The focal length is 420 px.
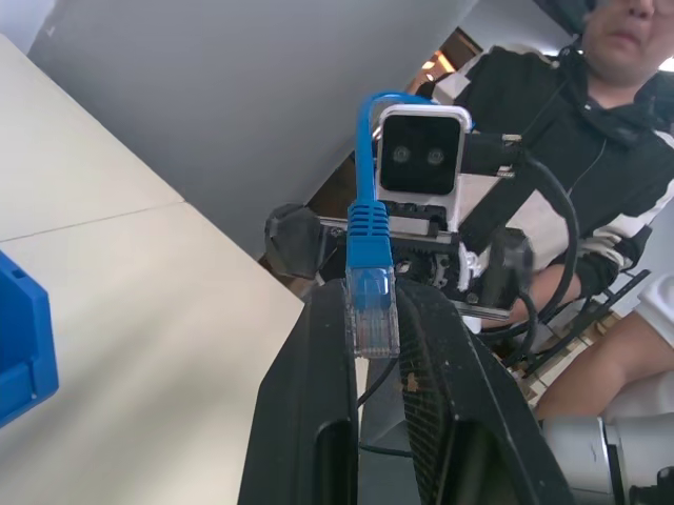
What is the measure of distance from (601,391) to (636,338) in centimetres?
11.6

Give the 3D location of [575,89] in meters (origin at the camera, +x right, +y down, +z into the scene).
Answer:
(0.440, -0.306, 0.759)

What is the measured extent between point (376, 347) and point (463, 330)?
0.065 feet

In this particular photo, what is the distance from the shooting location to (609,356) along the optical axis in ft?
2.495

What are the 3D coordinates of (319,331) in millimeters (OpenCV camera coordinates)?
(-3, 14, 75)

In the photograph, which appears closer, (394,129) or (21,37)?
(394,129)

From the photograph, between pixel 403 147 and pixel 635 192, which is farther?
pixel 635 192

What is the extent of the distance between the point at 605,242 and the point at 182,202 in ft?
2.608

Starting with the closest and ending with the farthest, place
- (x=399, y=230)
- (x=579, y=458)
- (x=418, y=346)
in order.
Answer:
(x=418, y=346), (x=399, y=230), (x=579, y=458)

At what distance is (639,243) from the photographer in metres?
0.820

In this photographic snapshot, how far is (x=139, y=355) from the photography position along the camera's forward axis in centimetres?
35.9

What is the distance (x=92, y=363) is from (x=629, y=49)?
0.891 metres

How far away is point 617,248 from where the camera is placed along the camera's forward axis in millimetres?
820

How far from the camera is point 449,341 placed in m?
0.070

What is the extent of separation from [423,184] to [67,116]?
609 mm

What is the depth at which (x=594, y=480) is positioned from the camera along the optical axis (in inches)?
11.60

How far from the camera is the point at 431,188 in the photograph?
0.215 m

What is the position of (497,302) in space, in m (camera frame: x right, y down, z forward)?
(0.072, 0.021, 0.186)

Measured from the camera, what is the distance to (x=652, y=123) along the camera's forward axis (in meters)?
0.762

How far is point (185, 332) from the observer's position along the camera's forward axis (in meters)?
0.421

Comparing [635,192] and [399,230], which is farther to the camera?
[635,192]

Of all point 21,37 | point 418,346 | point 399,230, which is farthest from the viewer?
point 21,37

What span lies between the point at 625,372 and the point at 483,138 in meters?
0.766
